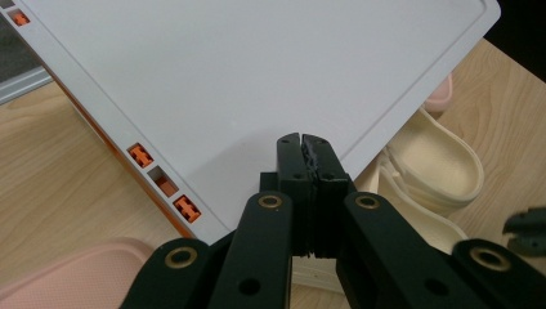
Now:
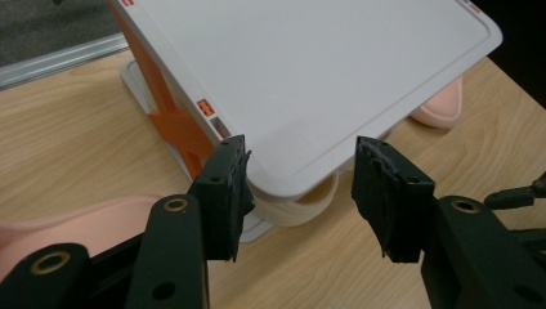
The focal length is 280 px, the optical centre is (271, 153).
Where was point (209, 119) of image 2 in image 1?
[146, 171]
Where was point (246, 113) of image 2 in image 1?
[198, 154]
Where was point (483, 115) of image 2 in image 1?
[475, 91]
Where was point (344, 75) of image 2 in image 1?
[321, 81]
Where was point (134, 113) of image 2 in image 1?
[91, 144]
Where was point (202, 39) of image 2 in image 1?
[130, 59]
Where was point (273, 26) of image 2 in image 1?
[224, 29]
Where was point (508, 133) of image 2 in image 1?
[502, 107]
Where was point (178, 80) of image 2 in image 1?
[99, 121]
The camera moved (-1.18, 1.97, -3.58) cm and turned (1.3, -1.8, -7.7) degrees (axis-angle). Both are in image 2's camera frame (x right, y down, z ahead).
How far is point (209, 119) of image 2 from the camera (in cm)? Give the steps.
Match in image 1: (146, 171)
Lens distortion: small
Without the rotation = (146, 171) rotated by (-1.3, 1.8, 7.7) degrees = (155, 161)
Disparity in x = 155 - 209 = -54 px
Pixels from centre = 155 - 271 = -116 px
Depth = (focal length * move right - pixels from centre * move ahead) / disparity = (280 * (-1.18) - (-116) * (-3.58)) / (-54) = (-330.4 - 415.28) / (-54) = -745.68 / (-54) = 13.8 cm
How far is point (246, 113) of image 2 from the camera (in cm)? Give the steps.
Match in image 1: (198, 154)
Lens distortion: small
Without the rotation = (198, 154) rotated by (-1.3, 1.8, 7.7) degrees = (207, 151)
Disparity in x = 207 - 246 = -39 px
Pixels from centre = 207 - 271 = -64 px
Depth = (focal length * move right - pixels from centre * move ahead) / disparity = (280 * (-1.18) - (-64) * (-3.58)) / (-39) = (-330.4 - 229.12) / (-39) = -559.52 / (-39) = 14.3 cm
